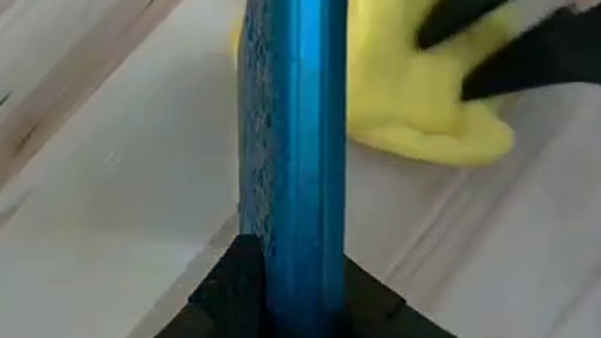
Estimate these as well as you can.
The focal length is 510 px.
Estimate the true distance between the spot at (560, 267) and the spot at (64, 174). Use millimetres. No need to be exact.
The estimated distance from the spot at (64, 174) to the spot at (560, 267) is 323 mm.
What's the z-distance of the spot at (70, 93) from the camera (millimetres)? No need to be exact.
The distance between the lens and the spot at (70, 93) is 237 mm.
Say the depth of the spot at (120, 59). Use millimetres. No need to be exact.
The distance from the camera to the spot at (120, 59) is 247 mm.
What distance is the spot at (560, 267) from the camera at (millimetres)? No need to be exact.
The range from the camera to the spot at (560, 267) is 368 mm.
Between the spot at (64, 174) and the spot at (443, 101), which is further from where the shot was taken?
Between the spot at (443, 101) and the spot at (64, 174), the more distant from the lens is the spot at (443, 101).
Is the spot at (166, 304) less than 400 mm out from the lens? Return a boolean.
true
depth of the spot at (377, 207)
Use millimetres. No need to be exact.
Relative to the camera, the spot at (377, 207) sits at a depth of 309 mm.
Roughly how far is the spot at (377, 207) from the spot at (166, 304) in the actual scene (millimetres)? No need to be exact.
The straight-line distance between the spot at (377, 207) and the spot at (166, 304) is 132 mm.
